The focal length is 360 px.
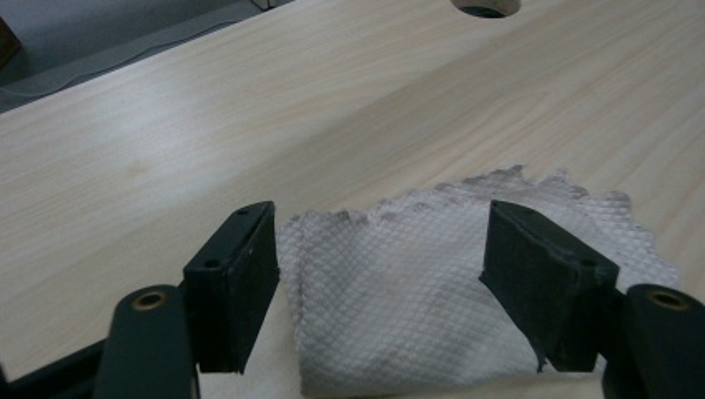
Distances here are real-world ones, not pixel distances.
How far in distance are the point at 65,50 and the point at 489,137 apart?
1695 millimetres

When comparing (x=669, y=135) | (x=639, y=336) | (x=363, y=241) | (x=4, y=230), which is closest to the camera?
(x=639, y=336)

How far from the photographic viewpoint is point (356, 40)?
0.233 m

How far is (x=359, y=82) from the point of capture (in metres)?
0.209

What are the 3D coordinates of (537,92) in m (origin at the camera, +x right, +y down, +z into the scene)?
(0.105, -0.061, 0.203)

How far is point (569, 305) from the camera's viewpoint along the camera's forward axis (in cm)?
6.8

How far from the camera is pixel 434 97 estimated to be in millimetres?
201

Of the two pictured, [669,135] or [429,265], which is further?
[669,135]

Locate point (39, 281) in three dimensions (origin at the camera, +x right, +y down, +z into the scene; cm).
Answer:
(-12.3, 3.2, 14.1)

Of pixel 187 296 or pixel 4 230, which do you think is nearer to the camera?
pixel 187 296

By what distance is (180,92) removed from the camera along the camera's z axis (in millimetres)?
205

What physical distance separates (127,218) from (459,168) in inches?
6.00

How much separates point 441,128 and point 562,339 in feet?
0.440

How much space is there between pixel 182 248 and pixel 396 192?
9.5cm

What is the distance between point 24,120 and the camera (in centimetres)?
19.3

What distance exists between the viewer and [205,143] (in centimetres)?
18.2

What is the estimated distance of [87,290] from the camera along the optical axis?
13.9cm

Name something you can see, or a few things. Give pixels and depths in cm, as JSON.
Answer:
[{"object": "towel", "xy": [399, 281], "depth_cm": 10.9}]
